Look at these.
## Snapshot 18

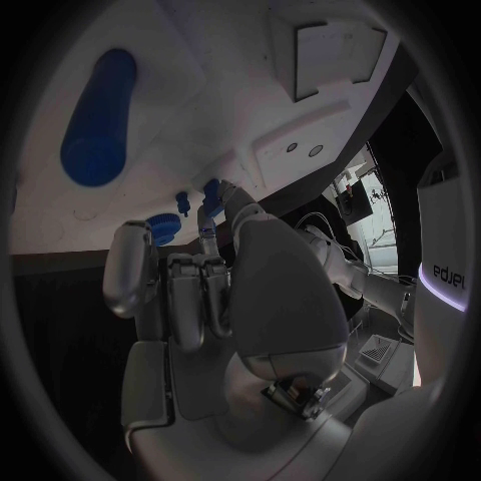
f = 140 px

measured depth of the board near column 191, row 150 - 92 mm
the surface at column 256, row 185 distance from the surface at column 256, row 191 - 20 mm
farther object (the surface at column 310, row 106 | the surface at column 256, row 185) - The surface at column 256, row 185
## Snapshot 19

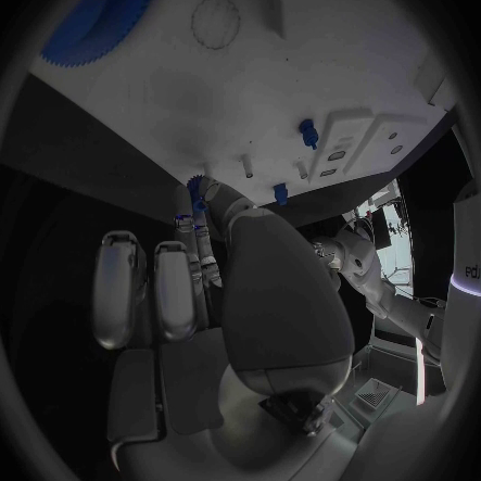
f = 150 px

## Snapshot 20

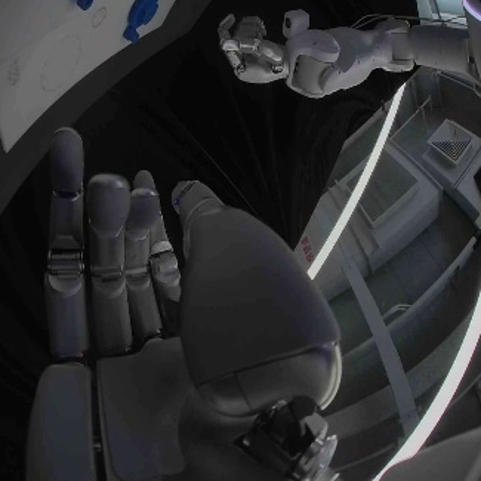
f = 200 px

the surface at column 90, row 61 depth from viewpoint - 177 mm
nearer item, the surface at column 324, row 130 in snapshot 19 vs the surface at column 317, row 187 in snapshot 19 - The surface at column 324, row 130 in snapshot 19
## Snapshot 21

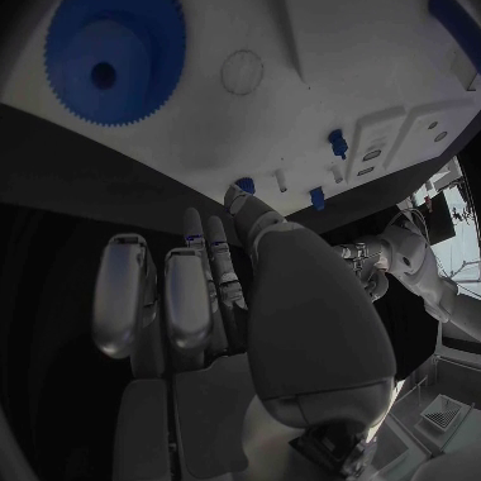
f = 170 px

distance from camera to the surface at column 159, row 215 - 215 mm
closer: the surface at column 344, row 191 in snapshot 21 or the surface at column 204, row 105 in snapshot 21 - The surface at column 204, row 105 in snapshot 21
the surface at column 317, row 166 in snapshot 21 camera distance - 186 mm
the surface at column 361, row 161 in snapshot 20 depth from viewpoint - 2657 mm
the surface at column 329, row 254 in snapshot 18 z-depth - 339 mm
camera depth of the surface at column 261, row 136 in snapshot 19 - 126 mm
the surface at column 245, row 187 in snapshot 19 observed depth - 217 mm
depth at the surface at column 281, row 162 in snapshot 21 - 168 mm
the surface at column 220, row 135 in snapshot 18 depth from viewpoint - 89 mm
